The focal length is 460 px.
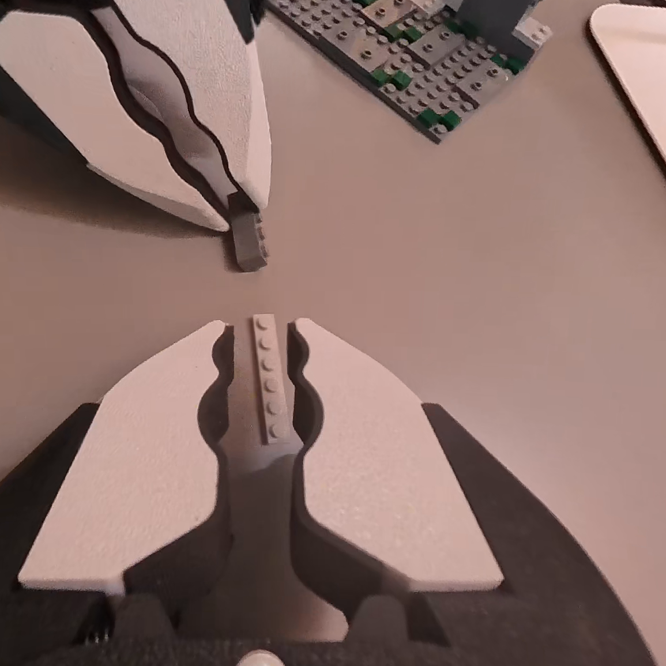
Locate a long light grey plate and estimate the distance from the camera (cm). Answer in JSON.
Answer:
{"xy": [270, 378], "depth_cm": 16.5}

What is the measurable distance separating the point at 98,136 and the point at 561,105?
247 mm

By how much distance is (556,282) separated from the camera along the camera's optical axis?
0.738ft

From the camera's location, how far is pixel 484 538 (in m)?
0.072

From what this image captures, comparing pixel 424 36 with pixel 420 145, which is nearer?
pixel 420 145

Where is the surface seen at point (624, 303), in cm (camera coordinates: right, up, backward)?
(12.7, 1.2, -23.2)

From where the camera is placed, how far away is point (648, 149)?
0.285 m

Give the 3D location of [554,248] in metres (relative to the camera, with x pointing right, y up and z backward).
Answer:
(0.098, 0.038, -0.234)

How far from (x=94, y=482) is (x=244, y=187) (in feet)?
0.396

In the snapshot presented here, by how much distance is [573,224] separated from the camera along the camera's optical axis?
244 mm

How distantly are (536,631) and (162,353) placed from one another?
85 mm

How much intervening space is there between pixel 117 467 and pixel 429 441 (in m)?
0.056

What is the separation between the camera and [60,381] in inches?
5.59

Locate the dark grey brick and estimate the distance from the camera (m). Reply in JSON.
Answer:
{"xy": [249, 240], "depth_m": 0.178}

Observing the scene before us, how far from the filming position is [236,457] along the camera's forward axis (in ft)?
0.493

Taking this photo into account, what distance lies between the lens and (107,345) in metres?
0.152

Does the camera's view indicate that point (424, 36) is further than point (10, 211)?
Yes

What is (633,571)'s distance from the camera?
17.7 cm

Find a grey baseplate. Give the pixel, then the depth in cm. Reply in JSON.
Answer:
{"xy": [384, 67], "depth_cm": 24.7}

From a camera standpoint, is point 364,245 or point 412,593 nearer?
point 412,593
